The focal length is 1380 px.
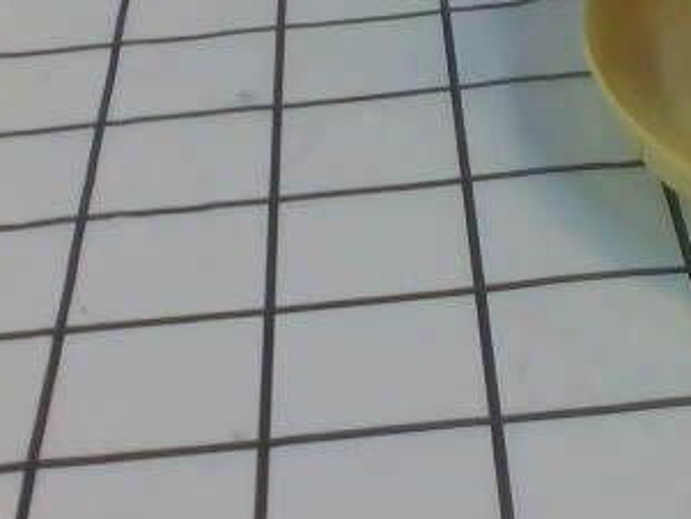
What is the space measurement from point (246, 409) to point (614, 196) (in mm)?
103

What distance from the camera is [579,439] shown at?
0.276 metres

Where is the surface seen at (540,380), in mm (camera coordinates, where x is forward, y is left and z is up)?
(289, -41, -25)

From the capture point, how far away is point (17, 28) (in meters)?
0.425

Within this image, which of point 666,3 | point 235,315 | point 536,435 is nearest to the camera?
point 536,435

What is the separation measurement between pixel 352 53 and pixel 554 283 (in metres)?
0.112

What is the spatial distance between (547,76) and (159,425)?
0.145 meters

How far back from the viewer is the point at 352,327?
0.309 m

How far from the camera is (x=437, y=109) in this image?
1.199 feet

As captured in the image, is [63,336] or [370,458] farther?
[63,336]

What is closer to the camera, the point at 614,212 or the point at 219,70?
the point at 614,212

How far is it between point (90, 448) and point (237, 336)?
4.1cm

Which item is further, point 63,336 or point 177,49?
point 177,49

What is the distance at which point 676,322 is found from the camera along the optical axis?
11.64 inches

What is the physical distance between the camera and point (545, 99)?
1.187 feet

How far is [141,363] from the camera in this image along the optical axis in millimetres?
311

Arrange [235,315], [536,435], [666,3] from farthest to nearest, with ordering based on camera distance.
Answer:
[666,3]
[235,315]
[536,435]

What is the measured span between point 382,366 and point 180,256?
65mm

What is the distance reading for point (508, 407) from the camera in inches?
11.21

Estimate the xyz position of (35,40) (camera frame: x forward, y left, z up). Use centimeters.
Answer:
(41.9, 9.2, 6.5)

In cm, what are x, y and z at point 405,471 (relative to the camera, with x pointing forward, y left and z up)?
(27.7, -1.2, -4.3)

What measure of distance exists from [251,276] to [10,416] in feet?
0.206

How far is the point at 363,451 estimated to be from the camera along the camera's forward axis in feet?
0.925
